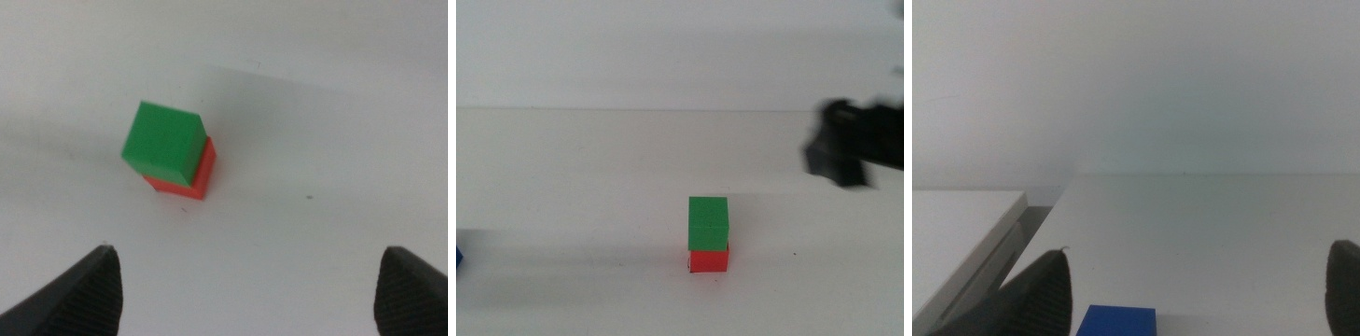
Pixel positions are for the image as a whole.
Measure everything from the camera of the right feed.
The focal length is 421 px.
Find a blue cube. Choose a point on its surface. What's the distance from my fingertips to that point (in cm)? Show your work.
Where the fingertips would meet: pixel (1202, 272), depth ≈ 11.9 cm
Blue cube: pixel (1116, 320), depth ≈ 30.2 cm
Ahead = object depth - fingertip depth = 30.2 - 11.9 = 18.3 cm
Right of the fingertips ≈ -5.5 cm
Down from the fingertips ≈ 7.9 cm
Straight-line distance = √(ahead² + right² + down²) = √(18.3² + (-5.5)² + 7.9²) = 20.7 cm
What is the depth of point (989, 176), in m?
0.68
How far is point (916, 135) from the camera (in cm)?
65.6
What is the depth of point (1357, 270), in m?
0.10
